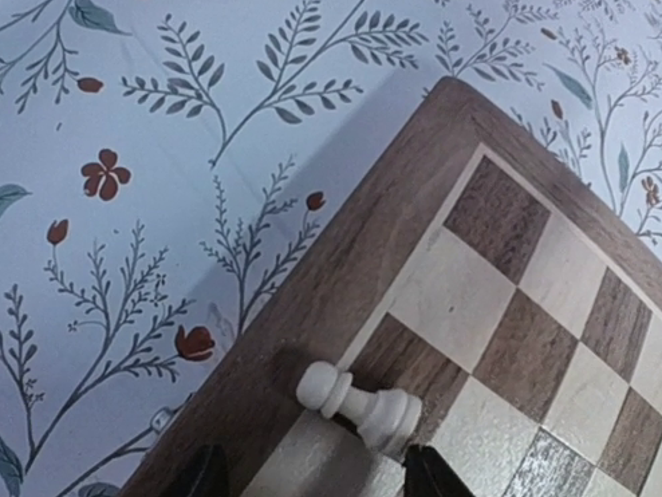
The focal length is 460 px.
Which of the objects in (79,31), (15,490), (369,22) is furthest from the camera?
(369,22)

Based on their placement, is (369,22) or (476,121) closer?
(476,121)

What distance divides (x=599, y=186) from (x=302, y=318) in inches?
6.07

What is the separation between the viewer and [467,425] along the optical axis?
4.48 inches

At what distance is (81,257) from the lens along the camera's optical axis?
124 millimetres

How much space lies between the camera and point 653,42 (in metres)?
0.238

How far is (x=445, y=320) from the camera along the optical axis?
0.120 metres

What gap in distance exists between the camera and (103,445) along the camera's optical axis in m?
0.112

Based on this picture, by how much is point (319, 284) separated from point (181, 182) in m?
0.058

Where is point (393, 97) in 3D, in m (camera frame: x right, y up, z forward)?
(0.024, 0.057, 0.165)

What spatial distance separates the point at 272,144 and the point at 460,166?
0.201ft

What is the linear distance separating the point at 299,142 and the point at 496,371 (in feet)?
0.313

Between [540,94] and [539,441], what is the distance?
0.490 feet

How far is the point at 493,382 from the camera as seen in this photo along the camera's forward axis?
119 millimetres

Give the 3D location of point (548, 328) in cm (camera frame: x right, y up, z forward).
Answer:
(6.6, -2.5, 12.7)

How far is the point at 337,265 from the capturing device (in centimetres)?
11.7

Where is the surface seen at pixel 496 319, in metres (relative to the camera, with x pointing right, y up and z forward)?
(0.047, -0.020, 0.124)

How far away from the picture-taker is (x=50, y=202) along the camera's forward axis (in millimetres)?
125

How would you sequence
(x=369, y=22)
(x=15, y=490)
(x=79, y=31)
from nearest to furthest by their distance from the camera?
(x=15, y=490), (x=79, y=31), (x=369, y=22)

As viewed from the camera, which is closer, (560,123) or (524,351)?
(524,351)

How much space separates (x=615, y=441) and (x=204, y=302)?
0.141m

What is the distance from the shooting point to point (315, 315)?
0.112 m

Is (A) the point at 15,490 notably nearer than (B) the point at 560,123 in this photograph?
Yes
